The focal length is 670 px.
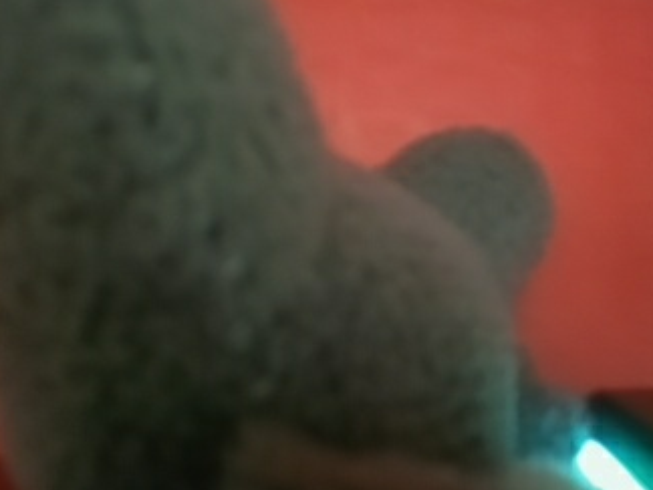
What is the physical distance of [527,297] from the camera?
0.08 meters

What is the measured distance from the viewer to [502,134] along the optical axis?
0.277 ft

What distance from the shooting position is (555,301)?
80 millimetres

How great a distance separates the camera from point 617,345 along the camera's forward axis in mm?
79

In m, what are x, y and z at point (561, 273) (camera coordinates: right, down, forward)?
(0.029, 0.003, 0.081)

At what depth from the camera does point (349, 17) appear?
0.09m

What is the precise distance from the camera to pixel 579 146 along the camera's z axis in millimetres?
84

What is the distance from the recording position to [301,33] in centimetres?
8.8

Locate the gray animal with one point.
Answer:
(198, 269)

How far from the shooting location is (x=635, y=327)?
0.08m

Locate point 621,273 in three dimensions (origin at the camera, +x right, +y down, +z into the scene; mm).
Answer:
(37, 4, 81)
